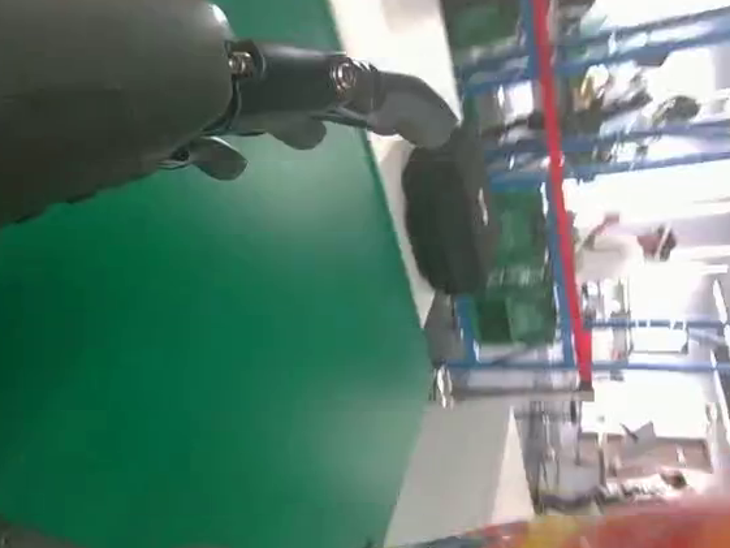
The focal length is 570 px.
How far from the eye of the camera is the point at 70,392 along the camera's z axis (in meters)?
0.261

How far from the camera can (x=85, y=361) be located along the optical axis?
27.2 cm

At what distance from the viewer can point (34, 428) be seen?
0.240 m

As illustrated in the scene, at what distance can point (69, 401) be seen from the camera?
10.24 inches

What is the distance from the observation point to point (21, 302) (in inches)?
9.51

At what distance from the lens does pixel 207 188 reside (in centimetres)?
38.8

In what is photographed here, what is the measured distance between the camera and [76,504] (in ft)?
0.838

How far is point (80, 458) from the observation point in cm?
26.1

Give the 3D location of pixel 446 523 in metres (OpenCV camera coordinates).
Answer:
(0.187, 0.575, 1.294)

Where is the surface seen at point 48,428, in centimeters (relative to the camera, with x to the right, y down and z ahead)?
(-14.6, 7.1, 24.7)

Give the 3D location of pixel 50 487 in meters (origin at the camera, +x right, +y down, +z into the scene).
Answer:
(-0.143, 0.097, 0.243)

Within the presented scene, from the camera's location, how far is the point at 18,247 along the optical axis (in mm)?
244
